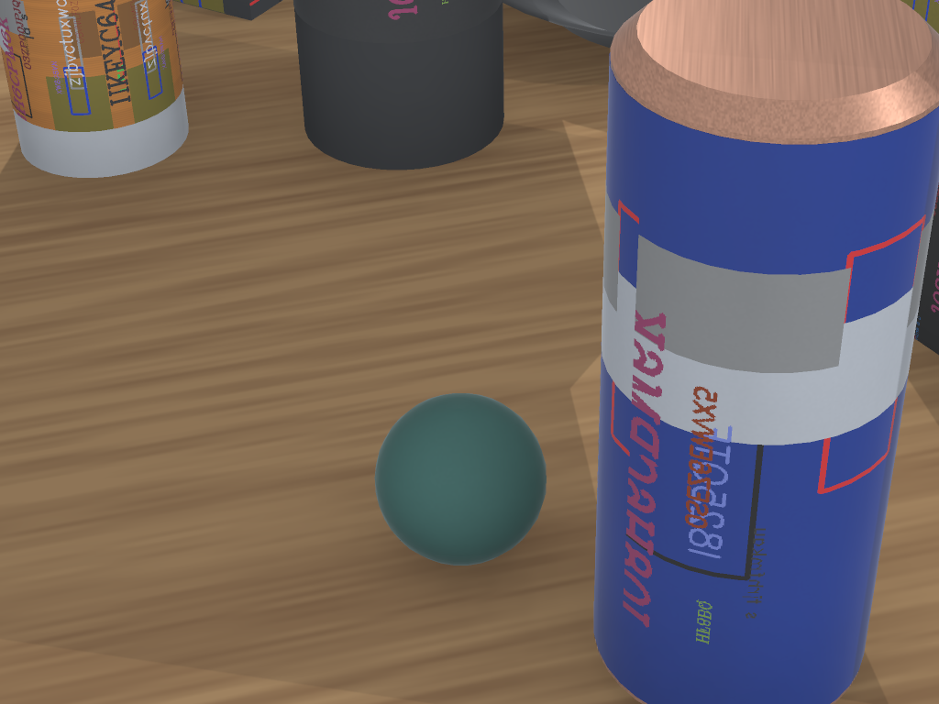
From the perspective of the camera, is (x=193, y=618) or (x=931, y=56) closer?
(x=931, y=56)

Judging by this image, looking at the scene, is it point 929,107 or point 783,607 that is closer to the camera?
point 929,107

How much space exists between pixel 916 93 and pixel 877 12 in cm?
2.3

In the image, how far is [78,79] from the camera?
1.589 feet

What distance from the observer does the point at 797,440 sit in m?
0.285

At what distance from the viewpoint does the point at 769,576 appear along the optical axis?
30.2 cm

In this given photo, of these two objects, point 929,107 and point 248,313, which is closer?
point 929,107

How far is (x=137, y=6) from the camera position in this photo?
481mm

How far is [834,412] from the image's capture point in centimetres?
28.3

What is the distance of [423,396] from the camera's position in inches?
16.43

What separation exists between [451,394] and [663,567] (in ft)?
0.236

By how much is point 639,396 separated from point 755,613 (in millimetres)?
47

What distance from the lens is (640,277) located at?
0.917 ft

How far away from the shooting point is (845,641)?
322mm

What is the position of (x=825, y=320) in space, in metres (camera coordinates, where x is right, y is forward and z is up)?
(0.055, 0.271, 0.005)

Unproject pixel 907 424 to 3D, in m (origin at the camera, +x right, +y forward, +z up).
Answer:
(0.101, 0.405, -0.017)

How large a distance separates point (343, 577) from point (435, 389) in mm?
67
